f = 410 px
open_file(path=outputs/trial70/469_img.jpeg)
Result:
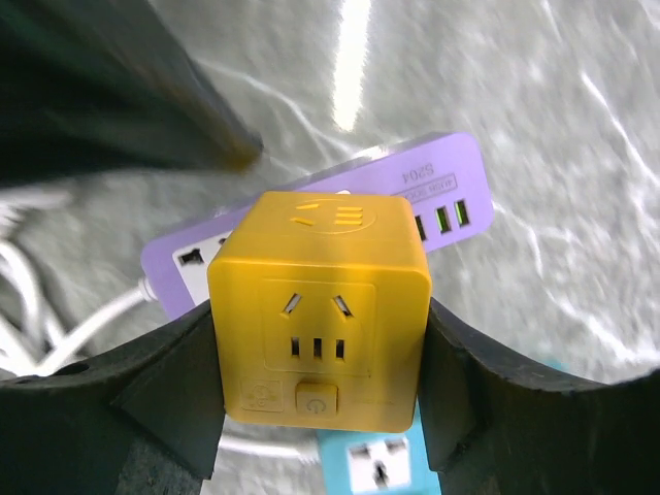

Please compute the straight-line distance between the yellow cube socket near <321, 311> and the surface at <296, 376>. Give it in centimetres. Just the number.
2.3

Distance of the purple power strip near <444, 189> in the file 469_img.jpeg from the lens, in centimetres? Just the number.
18.0

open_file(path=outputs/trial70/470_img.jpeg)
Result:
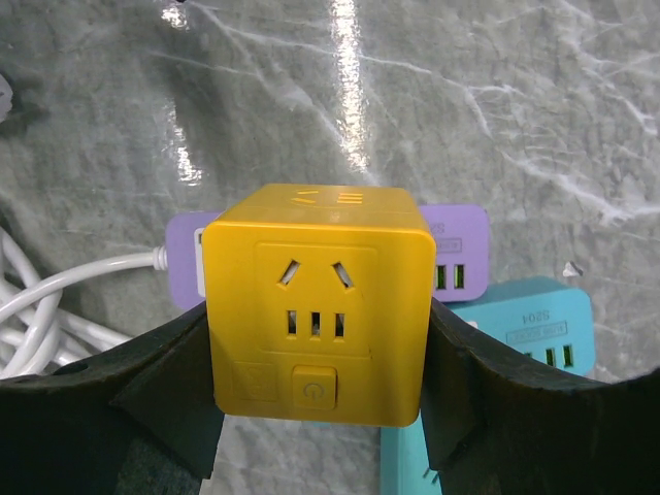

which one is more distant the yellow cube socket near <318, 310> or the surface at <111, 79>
surface at <111, 79>

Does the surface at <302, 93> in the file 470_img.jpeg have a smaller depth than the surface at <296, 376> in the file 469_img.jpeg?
no

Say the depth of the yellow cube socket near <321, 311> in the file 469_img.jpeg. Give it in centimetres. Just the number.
10.7

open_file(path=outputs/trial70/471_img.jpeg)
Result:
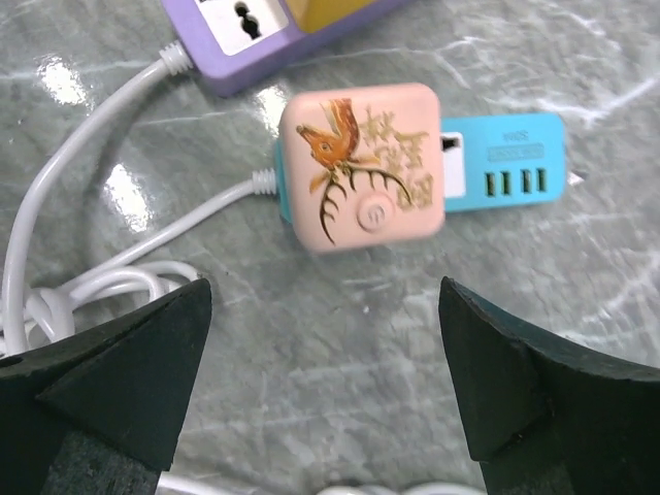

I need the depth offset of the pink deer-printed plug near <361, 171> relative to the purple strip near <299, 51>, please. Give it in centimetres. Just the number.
-7.0

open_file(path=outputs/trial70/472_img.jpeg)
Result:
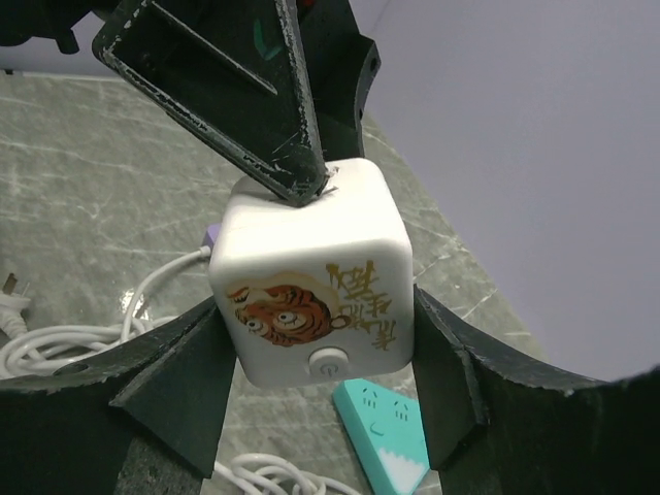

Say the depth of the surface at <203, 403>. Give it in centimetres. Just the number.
10.9

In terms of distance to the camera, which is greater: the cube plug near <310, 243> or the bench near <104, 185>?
bench

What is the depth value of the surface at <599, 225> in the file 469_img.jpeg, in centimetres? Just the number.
23.2

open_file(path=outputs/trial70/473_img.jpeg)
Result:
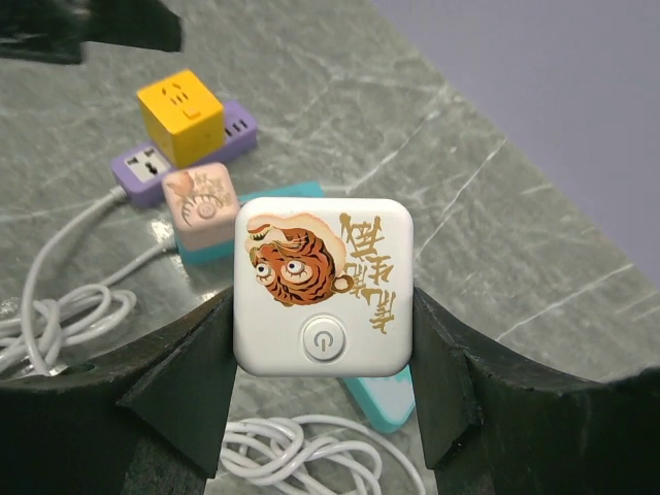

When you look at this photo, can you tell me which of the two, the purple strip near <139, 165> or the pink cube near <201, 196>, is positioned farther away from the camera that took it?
purple strip

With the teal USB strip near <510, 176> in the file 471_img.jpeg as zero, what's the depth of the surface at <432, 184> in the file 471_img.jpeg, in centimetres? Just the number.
-7.2

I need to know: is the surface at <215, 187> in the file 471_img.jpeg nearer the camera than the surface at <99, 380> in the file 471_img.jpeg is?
no

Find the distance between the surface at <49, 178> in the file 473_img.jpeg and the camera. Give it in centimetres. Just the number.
41.3

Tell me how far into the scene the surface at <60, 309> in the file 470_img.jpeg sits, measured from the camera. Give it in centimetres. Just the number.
22.4

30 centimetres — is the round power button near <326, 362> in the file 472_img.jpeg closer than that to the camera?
yes

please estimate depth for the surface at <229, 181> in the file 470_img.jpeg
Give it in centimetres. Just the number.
22.2

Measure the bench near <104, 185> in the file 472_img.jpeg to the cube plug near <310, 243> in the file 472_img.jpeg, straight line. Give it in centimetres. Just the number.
50.2

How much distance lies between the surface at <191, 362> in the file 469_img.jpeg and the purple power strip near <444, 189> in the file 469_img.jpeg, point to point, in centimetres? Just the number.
12.7

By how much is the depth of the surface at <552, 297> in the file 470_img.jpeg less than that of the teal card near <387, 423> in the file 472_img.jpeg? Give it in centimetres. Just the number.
23.8

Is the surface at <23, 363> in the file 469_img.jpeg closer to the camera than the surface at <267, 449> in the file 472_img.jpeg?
yes

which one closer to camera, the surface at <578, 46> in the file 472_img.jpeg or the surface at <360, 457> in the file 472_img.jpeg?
surface at <360, 457> in the file 472_img.jpeg

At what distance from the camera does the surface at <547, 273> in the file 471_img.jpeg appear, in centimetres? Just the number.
26.4

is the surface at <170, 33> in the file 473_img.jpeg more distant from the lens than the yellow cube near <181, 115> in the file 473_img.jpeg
no

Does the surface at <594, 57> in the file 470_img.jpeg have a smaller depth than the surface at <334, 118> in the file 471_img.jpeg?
no

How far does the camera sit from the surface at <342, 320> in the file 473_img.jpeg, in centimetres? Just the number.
12.4

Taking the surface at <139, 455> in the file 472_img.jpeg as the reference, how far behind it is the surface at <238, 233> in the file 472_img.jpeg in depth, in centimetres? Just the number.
3.9

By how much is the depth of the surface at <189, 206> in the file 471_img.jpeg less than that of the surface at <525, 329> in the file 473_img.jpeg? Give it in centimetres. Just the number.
24.5

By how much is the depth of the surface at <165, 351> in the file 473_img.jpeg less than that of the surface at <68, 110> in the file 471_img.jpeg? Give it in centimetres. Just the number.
11.7

